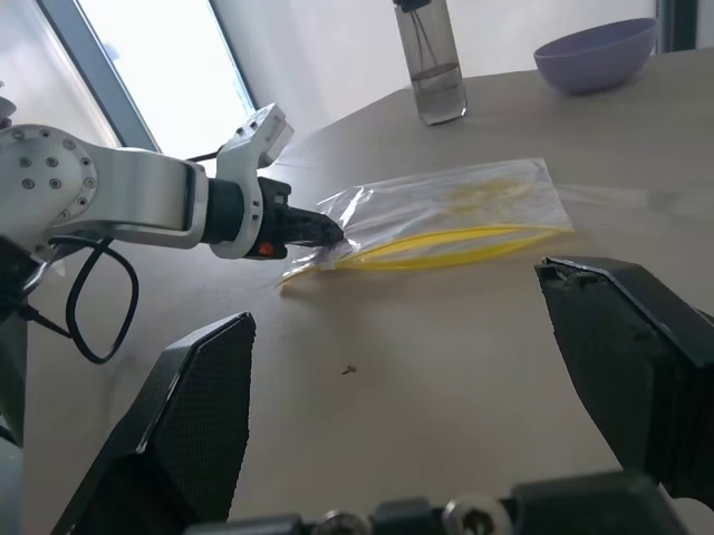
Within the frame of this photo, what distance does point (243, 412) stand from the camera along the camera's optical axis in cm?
8.9

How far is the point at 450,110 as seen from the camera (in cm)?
66.0

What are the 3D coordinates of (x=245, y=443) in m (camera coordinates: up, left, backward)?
(-0.036, 0.021, -0.087)

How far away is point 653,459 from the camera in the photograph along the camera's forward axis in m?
0.06

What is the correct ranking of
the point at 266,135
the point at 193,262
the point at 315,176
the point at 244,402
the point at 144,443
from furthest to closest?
1. the point at 315,176
2. the point at 193,262
3. the point at 266,135
4. the point at 244,402
5. the point at 144,443

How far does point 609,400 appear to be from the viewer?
0.07 metres

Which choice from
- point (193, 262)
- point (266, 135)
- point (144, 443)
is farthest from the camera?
point (193, 262)

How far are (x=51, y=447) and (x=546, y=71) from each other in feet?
2.13

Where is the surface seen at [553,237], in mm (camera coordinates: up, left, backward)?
(19, -146, -318)

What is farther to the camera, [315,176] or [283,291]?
[315,176]

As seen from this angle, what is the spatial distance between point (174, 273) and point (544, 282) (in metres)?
0.44

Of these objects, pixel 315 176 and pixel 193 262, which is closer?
pixel 193 262

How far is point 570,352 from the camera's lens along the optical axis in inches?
3.47

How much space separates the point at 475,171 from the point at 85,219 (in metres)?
0.36

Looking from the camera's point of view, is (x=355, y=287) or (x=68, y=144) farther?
(x=355, y=287)

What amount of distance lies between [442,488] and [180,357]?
0.497 feet

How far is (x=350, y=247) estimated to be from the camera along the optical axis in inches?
15.18

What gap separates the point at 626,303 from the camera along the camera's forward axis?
0.222 feet

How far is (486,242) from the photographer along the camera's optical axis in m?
0.33

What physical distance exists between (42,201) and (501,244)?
0.973 ft

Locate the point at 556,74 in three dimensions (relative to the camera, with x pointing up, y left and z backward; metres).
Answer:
(0.243, -0.258, -0.557)

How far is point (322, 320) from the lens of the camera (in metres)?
0.32

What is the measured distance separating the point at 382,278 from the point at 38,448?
0.884ft
